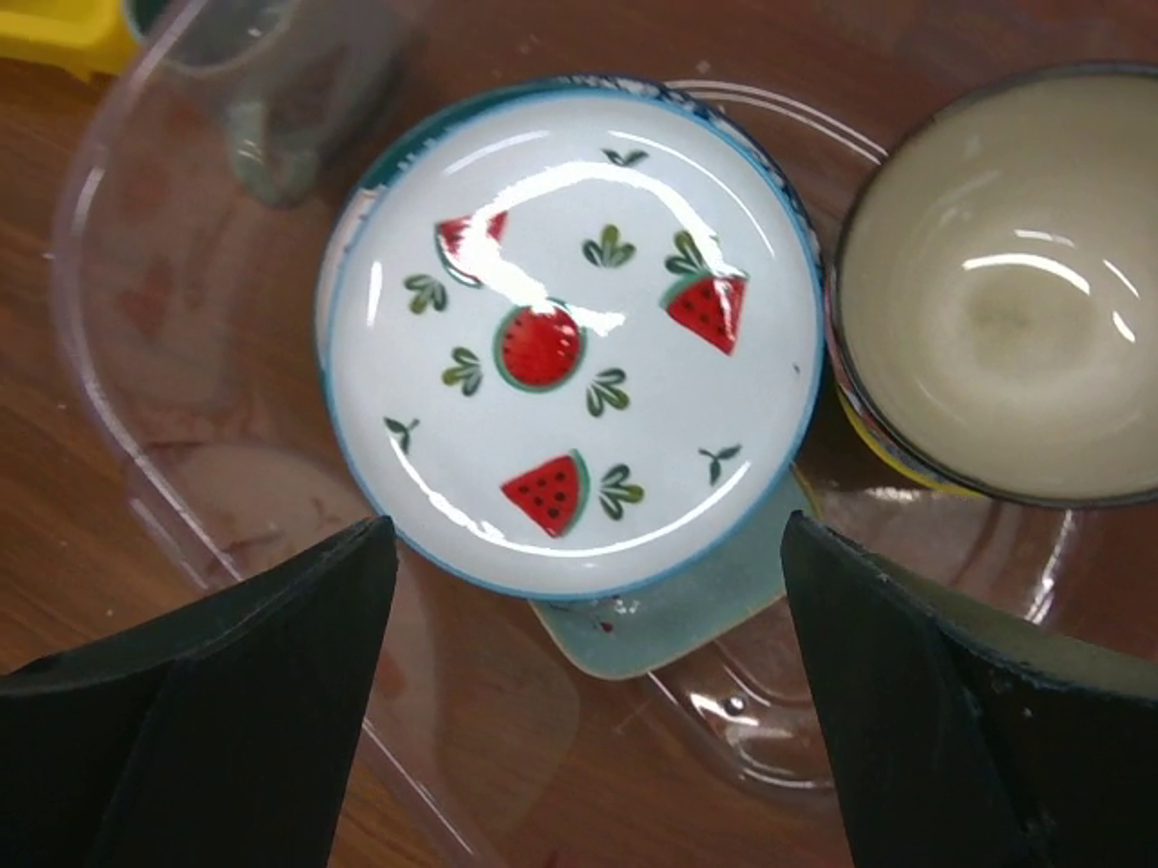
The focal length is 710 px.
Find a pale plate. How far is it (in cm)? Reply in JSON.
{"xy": [572, 351], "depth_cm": 29.4}
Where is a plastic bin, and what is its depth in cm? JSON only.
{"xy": [529, 764], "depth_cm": 35.5}
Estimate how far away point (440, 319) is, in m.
0.308
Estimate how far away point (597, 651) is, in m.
0.324
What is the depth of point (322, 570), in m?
0.110
